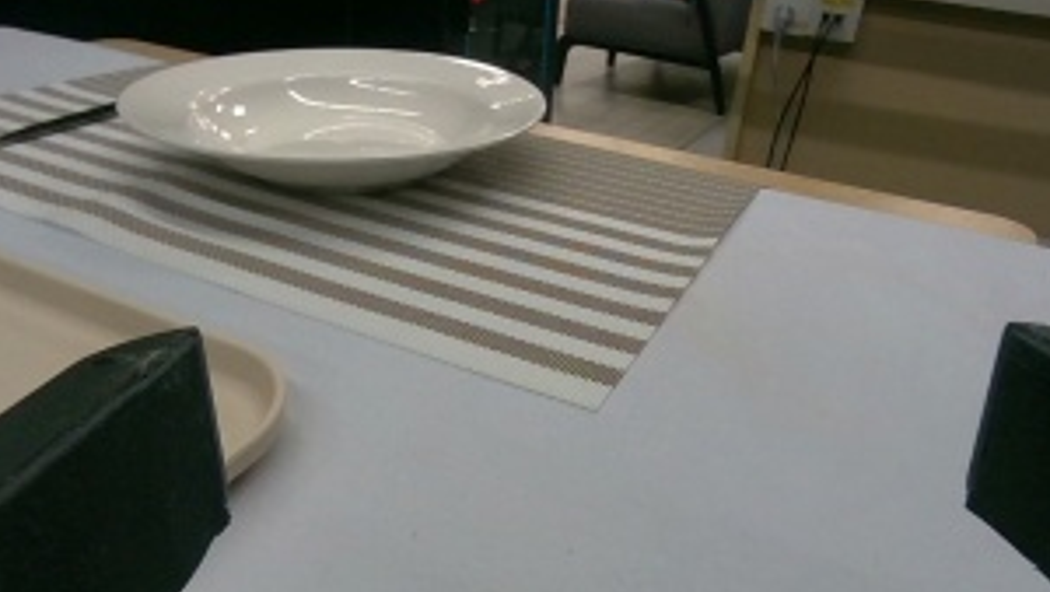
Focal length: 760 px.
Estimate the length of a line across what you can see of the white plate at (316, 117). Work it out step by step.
Physical size ≈ 19.3 cm
Edges: (124, 119), (540, 119)
Size in pixels = 540 - 124 = 416 px
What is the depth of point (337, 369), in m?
0.253
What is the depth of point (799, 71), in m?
1.473
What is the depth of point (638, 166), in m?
0.441
